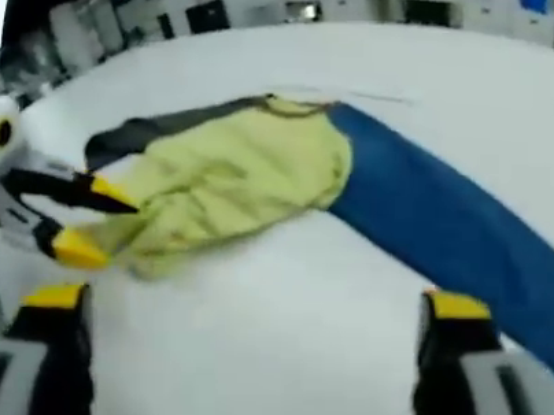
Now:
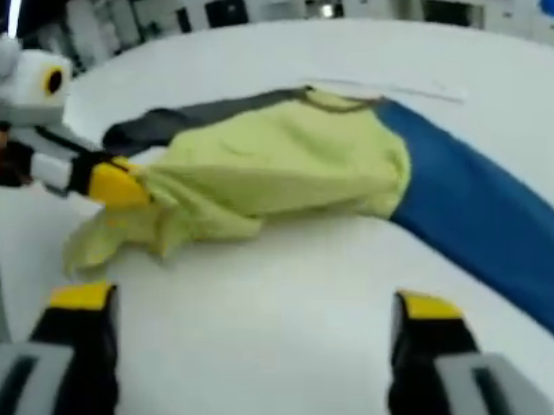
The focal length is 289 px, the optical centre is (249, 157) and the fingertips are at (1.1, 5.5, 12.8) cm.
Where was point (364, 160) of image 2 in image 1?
[313, 164]
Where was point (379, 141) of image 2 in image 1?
[328, 145]
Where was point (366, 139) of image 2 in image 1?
[317, 142]
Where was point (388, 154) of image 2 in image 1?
[334, 156]
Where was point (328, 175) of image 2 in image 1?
[282, 179]
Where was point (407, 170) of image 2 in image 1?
[350, 171]
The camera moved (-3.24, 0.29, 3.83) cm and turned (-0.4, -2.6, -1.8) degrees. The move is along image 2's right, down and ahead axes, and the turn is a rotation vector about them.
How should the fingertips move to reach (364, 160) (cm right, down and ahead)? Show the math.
Same point in image 1: (313, 164)
Lens distortion: too large to triangulate
Depth ≈ 25.5 cm
Right of the camera ≈ 10.7 cm
Down from the camera ≈ 0.3 cm
Offset = (right, down, depth) - fingertips = (10.7, 0.3, 25.5) - (1.1, 5.5, 12.8) = (9.6, -5.2, 12.7) cm
Between the fingers? no
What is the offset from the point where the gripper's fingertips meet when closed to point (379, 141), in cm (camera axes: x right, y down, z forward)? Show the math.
Same point in image 1: (328, 145)
Lens distortion: too large to triangulate
Depth ≈ 28.3 cm
Right of the camera ≈ 13.7 cm
Down from the camera ≈ -1.7 cm
Offset = (right, down, depth) - fingertips = (13.7, -1.7, 28.3) - (1.1, 5.5, 12.8) = (12.6, -7.2, 15.5) cm
Between the fingers? no
